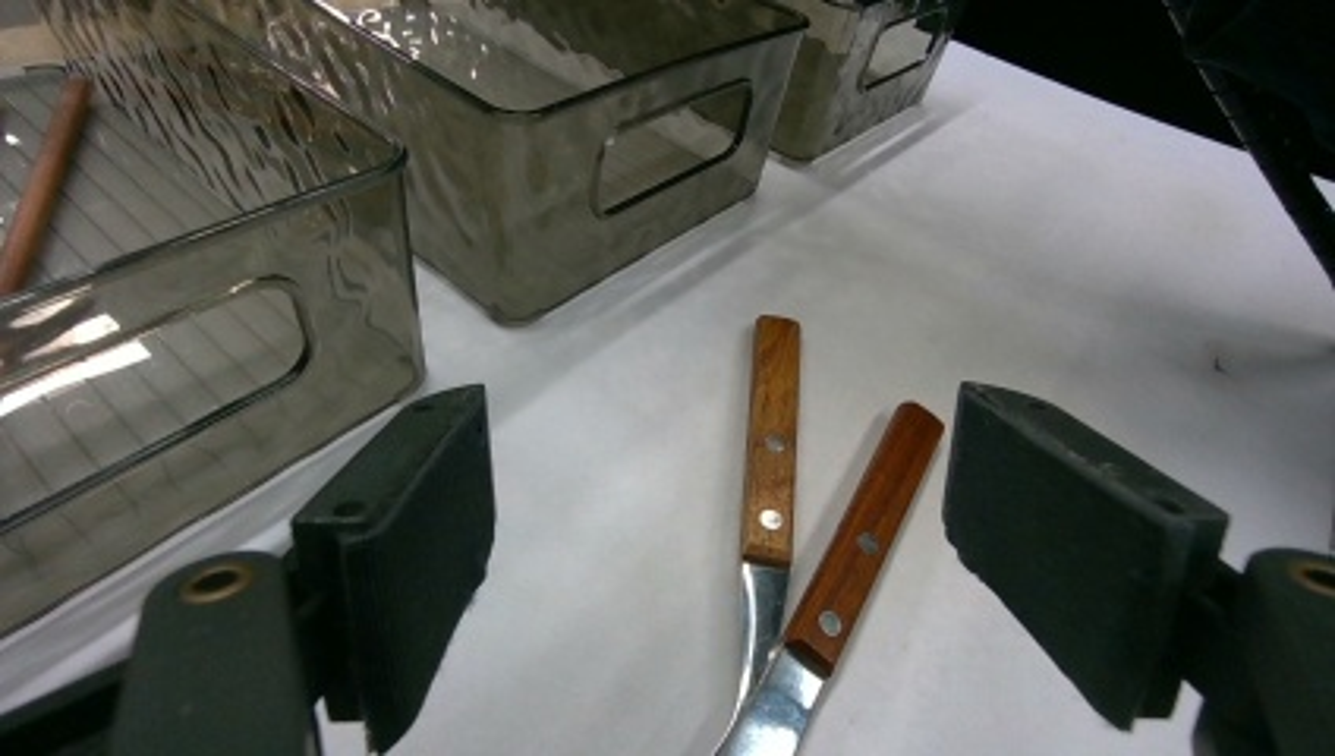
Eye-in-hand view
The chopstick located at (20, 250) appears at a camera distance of 21 cm.
